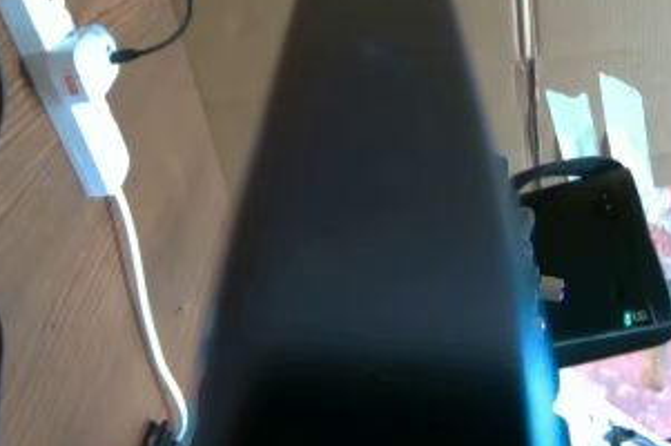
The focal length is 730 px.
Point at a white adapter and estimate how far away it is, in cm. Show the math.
Location: (65, 52)
Edges: (41, 94), (111, 60)
Apparent size = √((111 − 41)² + (94 − 60)²) = 78 px
Real size ≈ 6.2 cm
Depth = focal length × real size / apparent size = 730 × 6.2 / 78 = 58.0 cm
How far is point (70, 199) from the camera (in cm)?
61.5
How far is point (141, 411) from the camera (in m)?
0.690
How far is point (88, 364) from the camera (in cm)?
60.5
